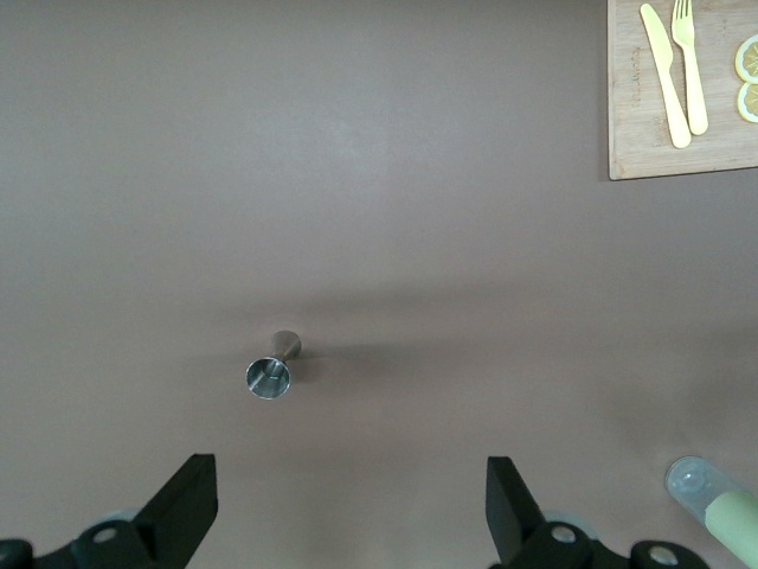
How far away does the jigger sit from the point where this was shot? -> 51.0 centimeters
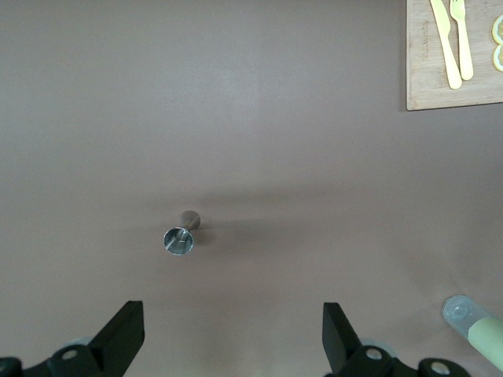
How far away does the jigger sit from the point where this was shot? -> 50.7 centimeters
